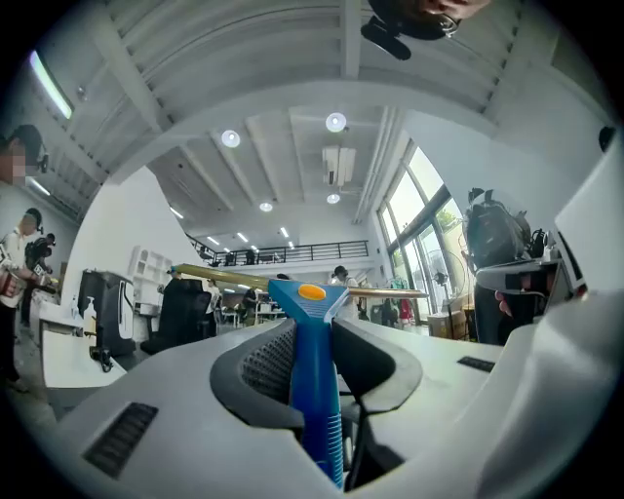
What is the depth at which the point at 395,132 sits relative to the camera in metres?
3.13

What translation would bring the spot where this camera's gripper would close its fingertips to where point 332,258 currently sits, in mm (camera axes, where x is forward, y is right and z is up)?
(6295, 918, -467)

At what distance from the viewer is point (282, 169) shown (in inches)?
217.59

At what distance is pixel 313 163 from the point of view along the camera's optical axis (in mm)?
5275

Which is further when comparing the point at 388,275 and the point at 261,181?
the point at 261,181

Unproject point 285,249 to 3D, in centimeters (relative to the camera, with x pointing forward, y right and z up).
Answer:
(678.6, -124.6, -14.1)

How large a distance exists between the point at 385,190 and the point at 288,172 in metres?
3.94

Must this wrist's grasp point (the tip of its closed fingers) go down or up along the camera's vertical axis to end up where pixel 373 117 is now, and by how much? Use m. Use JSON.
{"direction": "up", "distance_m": 3.979}

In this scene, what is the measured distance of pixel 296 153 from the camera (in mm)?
4829

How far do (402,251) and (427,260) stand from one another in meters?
1.07

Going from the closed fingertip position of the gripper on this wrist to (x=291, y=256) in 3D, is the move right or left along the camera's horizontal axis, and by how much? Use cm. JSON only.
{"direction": "left", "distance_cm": 97.9}

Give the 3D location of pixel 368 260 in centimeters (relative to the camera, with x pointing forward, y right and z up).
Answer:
(622.4, 247.1, -60.7)

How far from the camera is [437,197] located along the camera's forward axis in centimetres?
256.1

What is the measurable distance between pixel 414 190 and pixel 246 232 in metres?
7.08

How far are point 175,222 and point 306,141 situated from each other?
4.79 m

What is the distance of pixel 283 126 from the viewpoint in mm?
3994

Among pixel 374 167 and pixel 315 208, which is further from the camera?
pixel 315 208

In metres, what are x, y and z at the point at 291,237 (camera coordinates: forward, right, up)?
(7.027, -1.006, 0.467)

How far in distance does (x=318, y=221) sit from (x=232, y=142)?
4888 mm

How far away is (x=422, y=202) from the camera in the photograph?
310.8 centimetres

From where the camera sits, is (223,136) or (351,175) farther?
(351,175)

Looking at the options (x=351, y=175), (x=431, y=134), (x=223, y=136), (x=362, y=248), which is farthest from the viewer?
(x=362, y=248)

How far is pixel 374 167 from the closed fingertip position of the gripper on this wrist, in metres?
5.38

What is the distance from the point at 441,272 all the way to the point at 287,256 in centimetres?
593.7

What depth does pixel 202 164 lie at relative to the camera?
4.58 metres

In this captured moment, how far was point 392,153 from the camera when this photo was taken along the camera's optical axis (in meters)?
3.58

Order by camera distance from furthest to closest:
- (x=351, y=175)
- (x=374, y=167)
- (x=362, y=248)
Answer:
(x=362, y=248)
(x=351, y=175)
(x=374, y=167)
